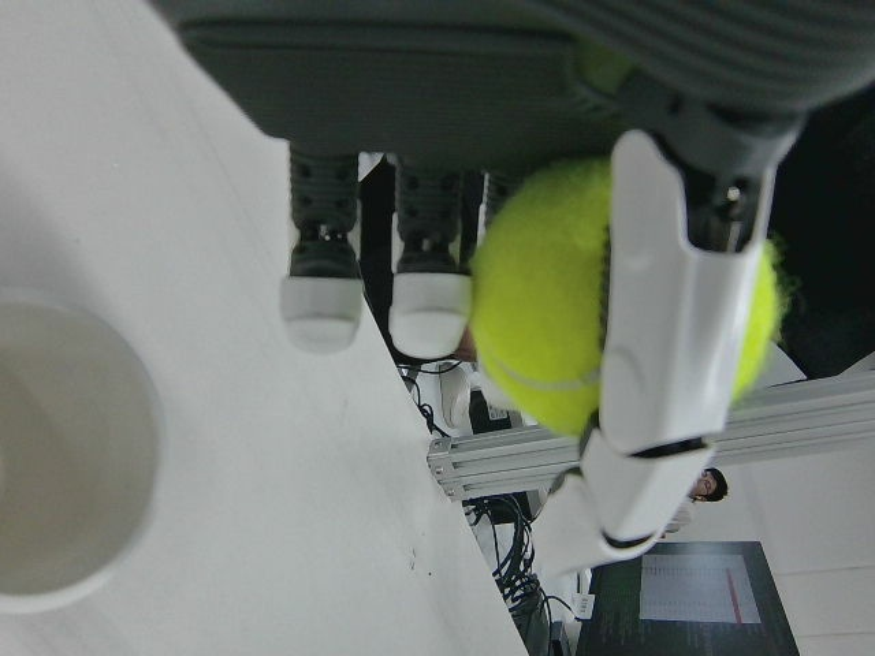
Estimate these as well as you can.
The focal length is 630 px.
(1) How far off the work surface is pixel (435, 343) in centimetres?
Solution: 21.8 cm
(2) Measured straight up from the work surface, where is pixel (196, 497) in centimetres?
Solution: 0.0 cm
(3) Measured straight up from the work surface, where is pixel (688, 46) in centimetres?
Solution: 27.5 cm
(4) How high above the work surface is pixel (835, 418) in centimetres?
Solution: 37.6 cm
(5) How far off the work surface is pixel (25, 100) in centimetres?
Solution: 0.0 cm
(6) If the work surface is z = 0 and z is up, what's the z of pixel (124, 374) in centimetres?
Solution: 8.9 cm
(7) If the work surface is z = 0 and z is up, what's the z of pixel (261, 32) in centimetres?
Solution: 23.0 cm
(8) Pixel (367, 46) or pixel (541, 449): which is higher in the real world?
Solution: pixel (367, 46)
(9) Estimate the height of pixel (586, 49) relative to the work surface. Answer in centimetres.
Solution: 26.5 cm
